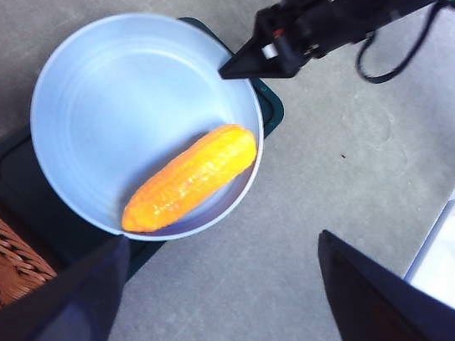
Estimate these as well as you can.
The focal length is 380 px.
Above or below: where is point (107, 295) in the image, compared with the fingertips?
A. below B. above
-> A.
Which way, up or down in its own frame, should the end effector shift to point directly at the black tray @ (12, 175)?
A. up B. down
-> B.
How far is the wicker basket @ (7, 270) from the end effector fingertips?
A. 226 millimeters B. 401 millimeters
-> A.
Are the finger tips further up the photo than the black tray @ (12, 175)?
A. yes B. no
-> B.
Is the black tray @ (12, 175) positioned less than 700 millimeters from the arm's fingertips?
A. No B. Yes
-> B.
